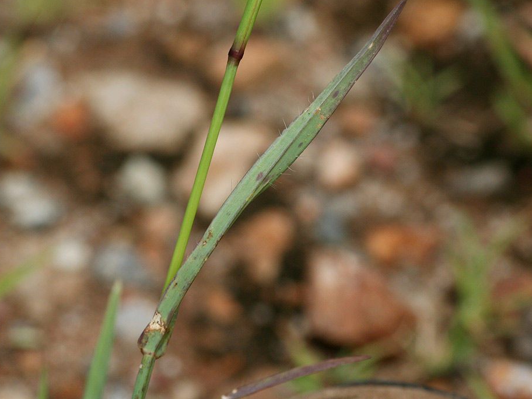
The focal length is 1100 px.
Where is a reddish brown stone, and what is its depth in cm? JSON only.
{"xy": [402, 243], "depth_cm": 20.2}
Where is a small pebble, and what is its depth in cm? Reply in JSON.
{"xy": [141, 109], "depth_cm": 21.8}
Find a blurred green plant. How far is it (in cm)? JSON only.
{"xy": [472, 286], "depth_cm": 18.4}
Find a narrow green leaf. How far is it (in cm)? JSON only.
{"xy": [265, 179], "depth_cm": 11.7}
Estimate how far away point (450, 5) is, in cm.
23.3
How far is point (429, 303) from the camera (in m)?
0.192
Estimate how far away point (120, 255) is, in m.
0.200
